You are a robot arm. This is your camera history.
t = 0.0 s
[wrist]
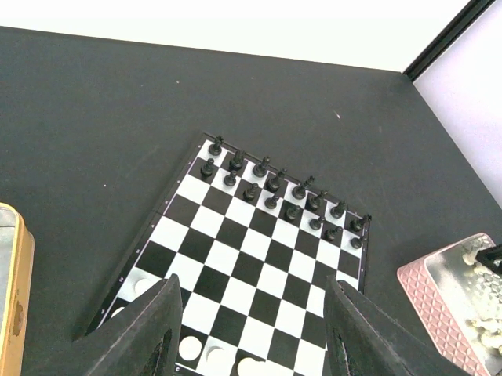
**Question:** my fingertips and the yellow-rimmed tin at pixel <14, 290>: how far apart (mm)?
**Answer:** 233

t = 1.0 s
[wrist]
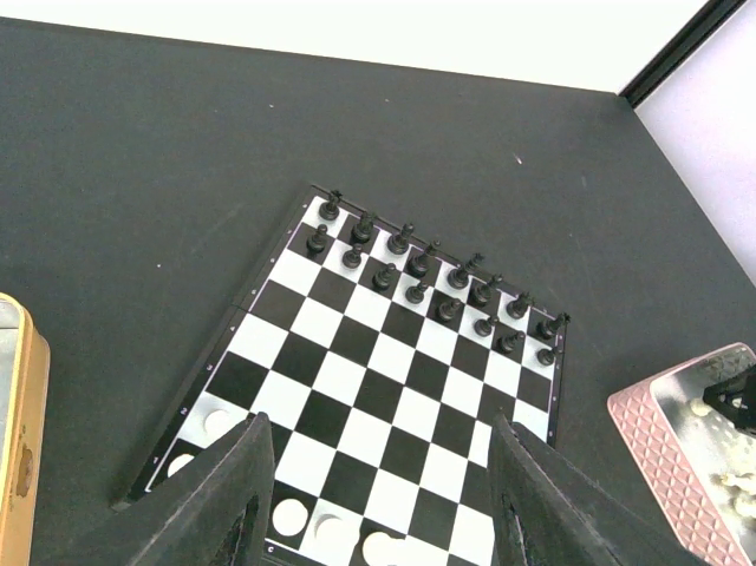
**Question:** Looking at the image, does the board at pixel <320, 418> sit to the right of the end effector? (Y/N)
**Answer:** N.

